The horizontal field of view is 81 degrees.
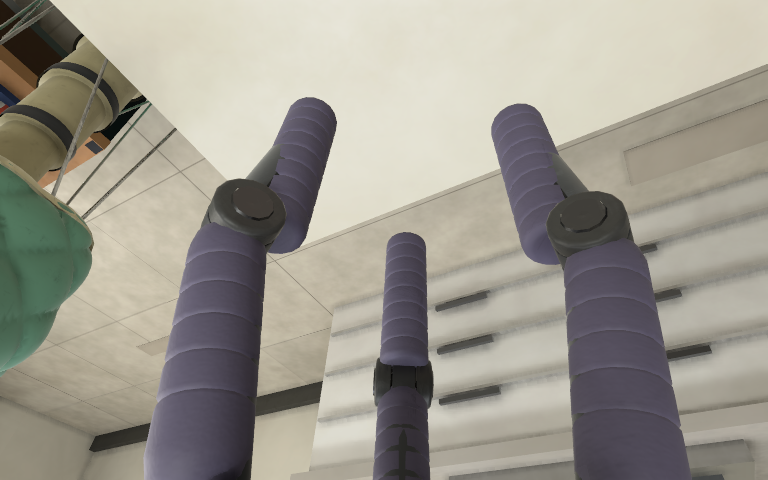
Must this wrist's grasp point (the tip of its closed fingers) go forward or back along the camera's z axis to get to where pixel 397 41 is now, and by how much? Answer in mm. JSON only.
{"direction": "forward", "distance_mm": 563}

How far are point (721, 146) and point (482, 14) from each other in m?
1.439

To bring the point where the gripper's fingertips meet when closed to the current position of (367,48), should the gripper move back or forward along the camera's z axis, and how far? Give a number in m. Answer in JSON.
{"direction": "forward", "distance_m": 0.573}

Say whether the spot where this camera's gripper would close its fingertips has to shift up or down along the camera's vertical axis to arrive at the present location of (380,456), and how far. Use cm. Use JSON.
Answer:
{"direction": "down", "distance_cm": 6.6}

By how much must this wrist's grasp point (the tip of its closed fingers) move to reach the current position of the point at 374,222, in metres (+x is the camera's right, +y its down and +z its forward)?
(-0.050, -0.063, 1.848)

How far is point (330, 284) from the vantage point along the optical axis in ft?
7.543

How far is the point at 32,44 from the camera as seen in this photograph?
49.95 inches

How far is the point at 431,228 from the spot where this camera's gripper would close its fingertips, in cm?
186.7

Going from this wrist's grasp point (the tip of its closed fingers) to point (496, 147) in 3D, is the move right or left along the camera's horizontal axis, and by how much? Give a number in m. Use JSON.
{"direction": "right", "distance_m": 0.022}

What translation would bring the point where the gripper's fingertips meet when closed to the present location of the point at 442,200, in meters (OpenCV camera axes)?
(0.236, -0.151, 1.740)

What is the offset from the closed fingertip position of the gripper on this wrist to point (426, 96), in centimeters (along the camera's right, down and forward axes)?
(6.4, -22.7, 62.5)

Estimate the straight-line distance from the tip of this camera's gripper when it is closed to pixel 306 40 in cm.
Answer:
65.5

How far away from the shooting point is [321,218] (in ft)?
3.164

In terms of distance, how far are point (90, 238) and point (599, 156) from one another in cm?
162.9

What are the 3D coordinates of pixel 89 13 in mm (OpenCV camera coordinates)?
(-450, -346, 686)

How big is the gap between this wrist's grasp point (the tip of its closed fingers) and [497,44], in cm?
65.0

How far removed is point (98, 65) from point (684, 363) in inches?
70.35

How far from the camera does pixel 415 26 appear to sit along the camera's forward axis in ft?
2.216

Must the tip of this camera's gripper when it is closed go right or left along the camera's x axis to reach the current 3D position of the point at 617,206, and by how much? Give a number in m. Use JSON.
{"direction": "right", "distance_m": 0.034}

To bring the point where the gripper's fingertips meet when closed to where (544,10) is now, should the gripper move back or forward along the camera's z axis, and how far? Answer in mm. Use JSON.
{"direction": "forward", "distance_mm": 522}
